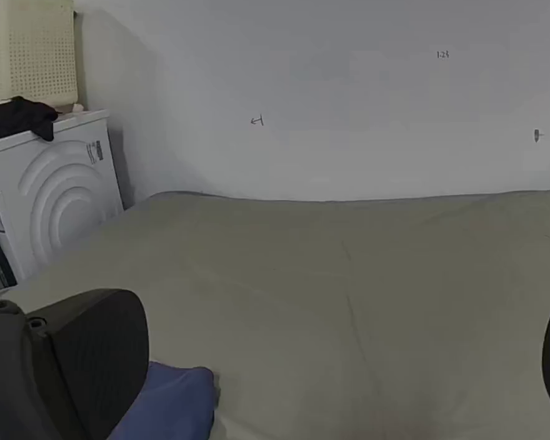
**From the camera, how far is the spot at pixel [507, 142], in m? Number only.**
0.984

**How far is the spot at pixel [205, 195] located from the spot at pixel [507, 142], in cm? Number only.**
111.5

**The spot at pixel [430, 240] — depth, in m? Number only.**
0.821

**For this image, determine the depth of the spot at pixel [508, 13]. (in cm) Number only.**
80.7

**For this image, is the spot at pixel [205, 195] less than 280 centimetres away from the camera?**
Yes

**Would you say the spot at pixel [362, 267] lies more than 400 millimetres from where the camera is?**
Yes

